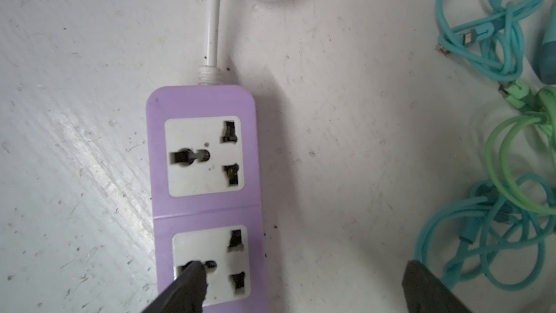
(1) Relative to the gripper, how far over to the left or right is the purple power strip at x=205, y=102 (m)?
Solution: Left 0.046 m
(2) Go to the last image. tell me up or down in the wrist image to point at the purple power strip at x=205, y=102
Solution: Up
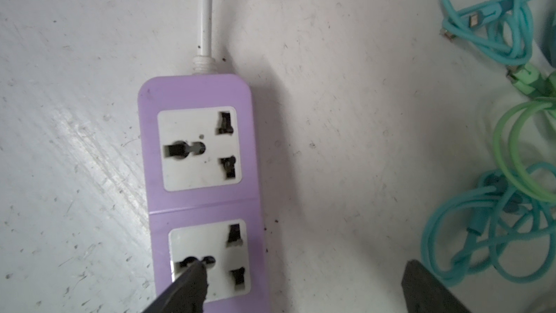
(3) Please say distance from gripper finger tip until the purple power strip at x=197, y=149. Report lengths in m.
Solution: 0.068 m
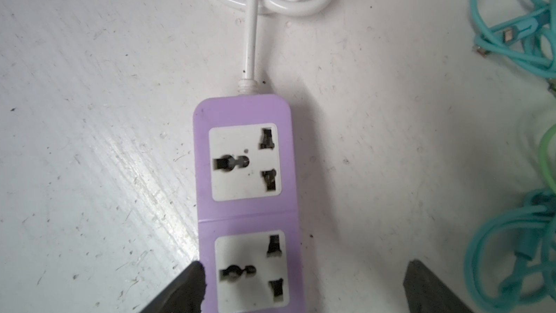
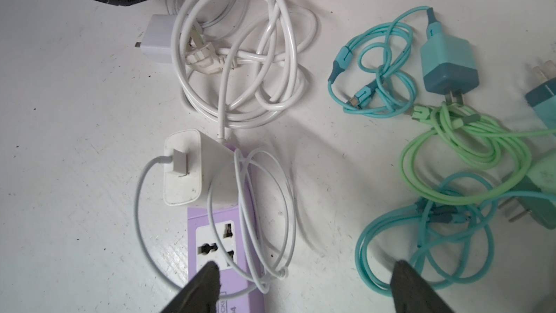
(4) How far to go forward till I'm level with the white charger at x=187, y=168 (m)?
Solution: 0.065 m
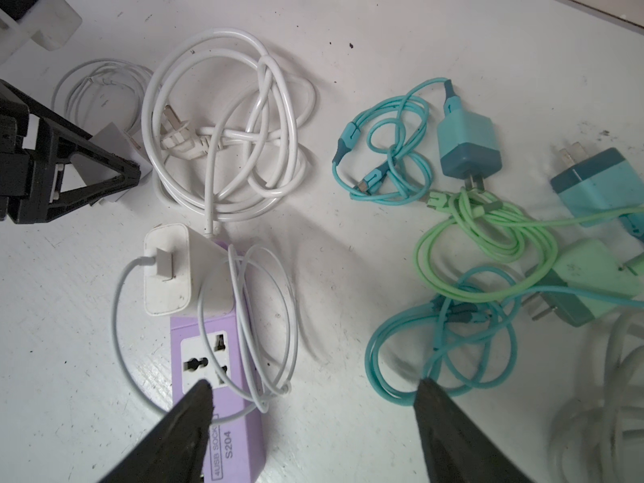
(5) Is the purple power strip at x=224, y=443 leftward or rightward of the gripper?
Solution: Left
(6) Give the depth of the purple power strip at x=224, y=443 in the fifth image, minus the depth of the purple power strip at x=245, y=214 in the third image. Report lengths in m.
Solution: 0.057 m
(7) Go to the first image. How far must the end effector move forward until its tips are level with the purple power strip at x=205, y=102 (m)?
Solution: 0.045 m
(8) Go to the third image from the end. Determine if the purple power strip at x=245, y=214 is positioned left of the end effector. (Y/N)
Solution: Y
